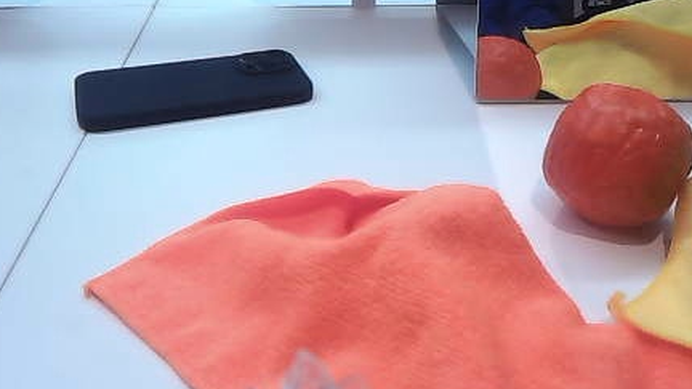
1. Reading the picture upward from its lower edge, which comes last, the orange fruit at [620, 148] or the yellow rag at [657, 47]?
the yellow rag
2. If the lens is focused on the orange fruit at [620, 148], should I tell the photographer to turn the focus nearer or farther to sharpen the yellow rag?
farther
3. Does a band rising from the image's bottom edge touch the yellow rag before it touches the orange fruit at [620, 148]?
no
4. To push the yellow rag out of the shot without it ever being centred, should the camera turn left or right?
left
